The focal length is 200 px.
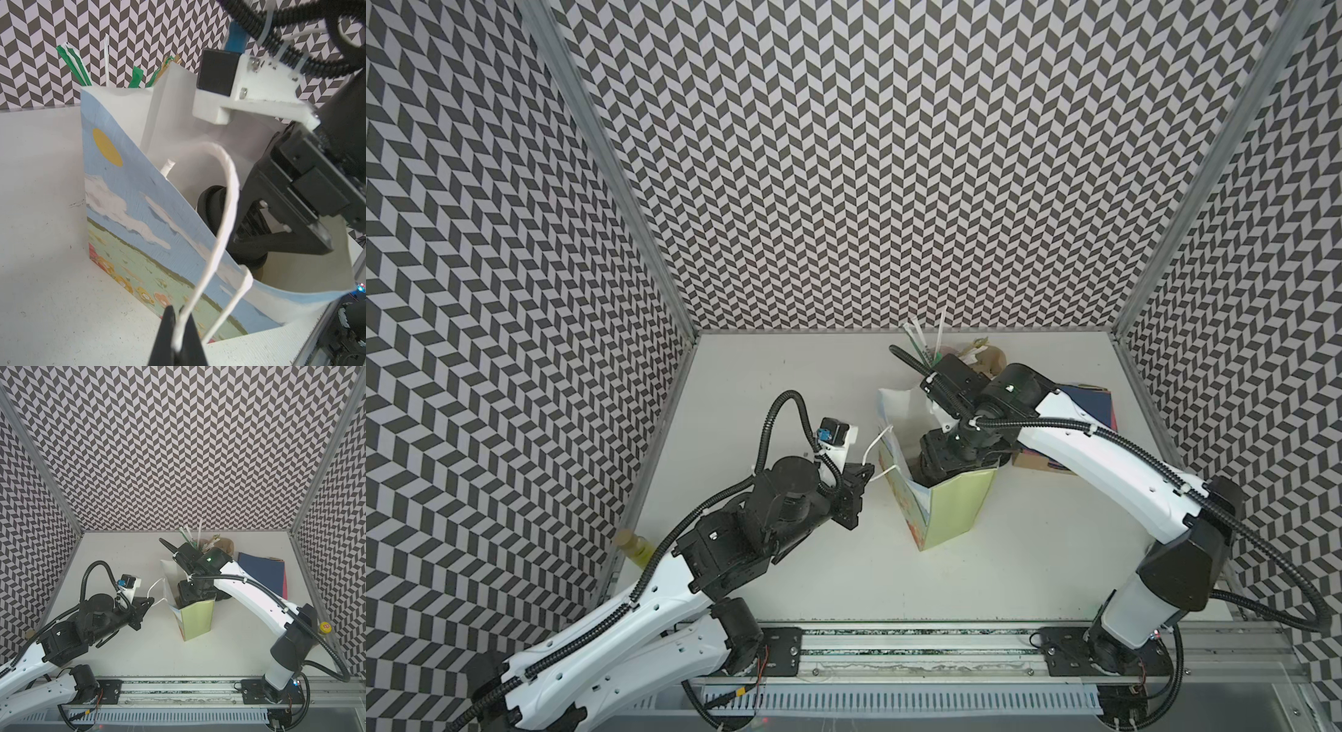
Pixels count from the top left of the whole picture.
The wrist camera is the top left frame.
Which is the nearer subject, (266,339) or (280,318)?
(280,318)

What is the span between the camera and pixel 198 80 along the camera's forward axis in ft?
0.537

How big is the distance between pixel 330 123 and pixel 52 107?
61.3 cm

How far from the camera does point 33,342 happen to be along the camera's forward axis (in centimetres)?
23.4

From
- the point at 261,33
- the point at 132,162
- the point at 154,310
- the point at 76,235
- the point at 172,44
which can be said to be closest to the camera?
the point at 132,162

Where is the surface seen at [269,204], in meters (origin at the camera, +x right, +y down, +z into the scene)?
(0.055, 0.014, 0.135)

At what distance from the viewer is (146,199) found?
5.16 inches

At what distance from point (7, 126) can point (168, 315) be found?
550 mm

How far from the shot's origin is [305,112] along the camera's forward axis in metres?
0.139

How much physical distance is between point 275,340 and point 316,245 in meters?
0.313

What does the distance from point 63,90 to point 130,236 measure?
1.695 ft

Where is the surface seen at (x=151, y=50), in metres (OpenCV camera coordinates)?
(-0.093, -0.362, 0.627)

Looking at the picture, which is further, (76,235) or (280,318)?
(76,235)

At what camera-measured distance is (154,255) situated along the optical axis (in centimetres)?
17.2

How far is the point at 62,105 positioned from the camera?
551 millimetres

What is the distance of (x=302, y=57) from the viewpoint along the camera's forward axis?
0.145 meters

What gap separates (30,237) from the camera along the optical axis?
1.021 ft
